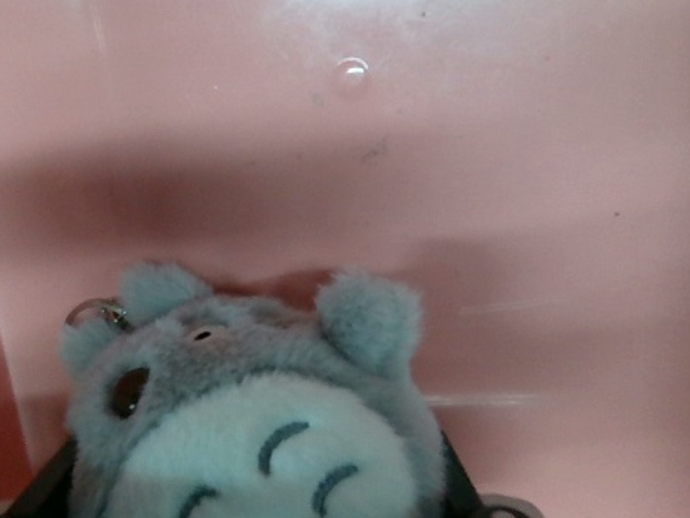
in-plane offset from the gripper's centerline to the pink bin at (530, 250):
Right by 3 in; up by 2 in.
